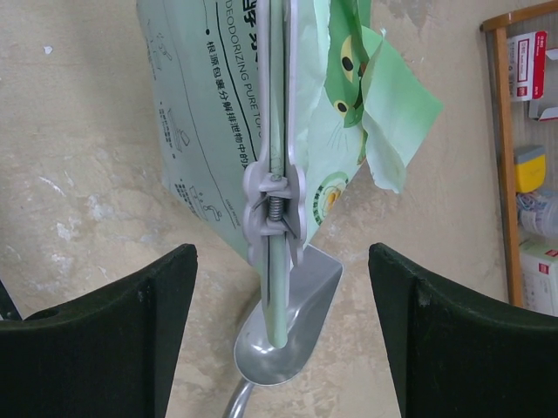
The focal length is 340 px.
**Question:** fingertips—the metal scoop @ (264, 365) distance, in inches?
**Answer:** 9.2

